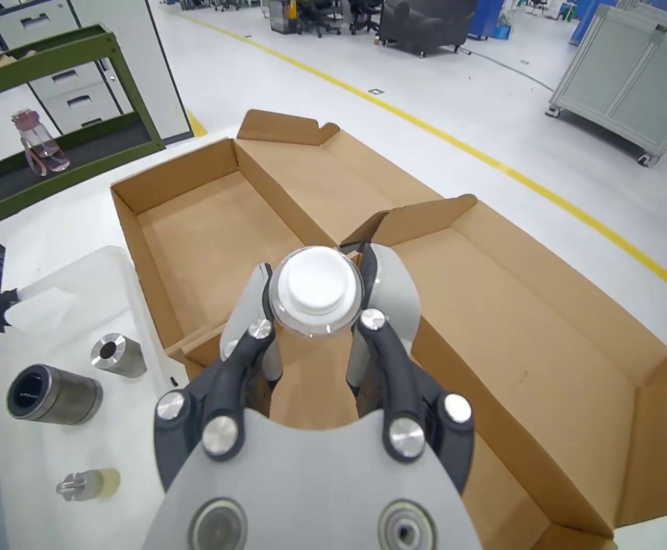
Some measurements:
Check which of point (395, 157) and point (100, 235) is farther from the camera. point (395, 157)
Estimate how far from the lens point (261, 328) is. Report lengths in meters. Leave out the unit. 0.088
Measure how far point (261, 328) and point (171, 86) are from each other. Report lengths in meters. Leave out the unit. 2.219
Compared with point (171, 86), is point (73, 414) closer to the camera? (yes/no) yes
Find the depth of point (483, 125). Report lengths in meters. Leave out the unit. 1.900
